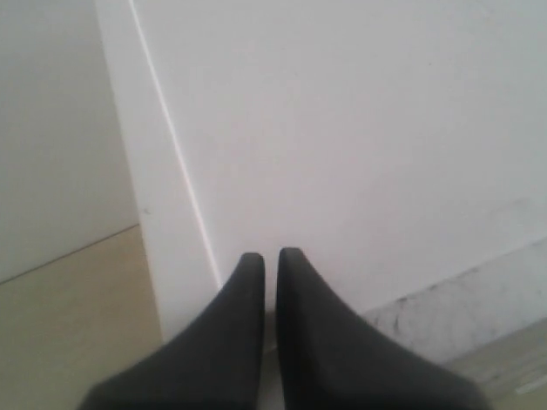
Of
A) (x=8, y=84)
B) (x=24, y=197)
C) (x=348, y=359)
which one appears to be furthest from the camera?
(x=24, y=197)

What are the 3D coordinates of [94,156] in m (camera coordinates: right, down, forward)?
(-0.148, -0.040, 0.353)

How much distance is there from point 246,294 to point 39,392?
358 mm

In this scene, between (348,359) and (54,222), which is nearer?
(348,359)

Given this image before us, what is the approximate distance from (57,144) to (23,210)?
80 mm

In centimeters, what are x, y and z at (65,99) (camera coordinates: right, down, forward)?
(-14.7, -7.5, 30.3)

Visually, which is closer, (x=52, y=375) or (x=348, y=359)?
(x=348, y=359)

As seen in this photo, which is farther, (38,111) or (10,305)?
(10,305)

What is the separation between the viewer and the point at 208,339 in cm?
7.5

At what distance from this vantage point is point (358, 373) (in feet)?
0.213

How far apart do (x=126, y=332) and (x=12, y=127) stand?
0.193 metres

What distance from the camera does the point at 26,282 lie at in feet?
1.401

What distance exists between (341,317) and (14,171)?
0.335m

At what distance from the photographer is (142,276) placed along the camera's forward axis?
1.351 ft

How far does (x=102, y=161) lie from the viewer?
1.186 ft

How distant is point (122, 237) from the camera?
0.440 metres

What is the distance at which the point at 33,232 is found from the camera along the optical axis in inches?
15.51

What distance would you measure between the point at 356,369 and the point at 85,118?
312mm

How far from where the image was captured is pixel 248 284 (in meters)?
0.099

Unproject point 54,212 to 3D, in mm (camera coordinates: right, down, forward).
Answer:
(-195, 7, 385)

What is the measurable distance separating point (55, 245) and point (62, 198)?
2.63 inches

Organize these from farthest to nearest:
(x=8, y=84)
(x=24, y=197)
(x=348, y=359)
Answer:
(x=24, y=197) → (x=8, y=84) → (x=348, y=359)

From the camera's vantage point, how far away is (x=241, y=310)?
8.7cm
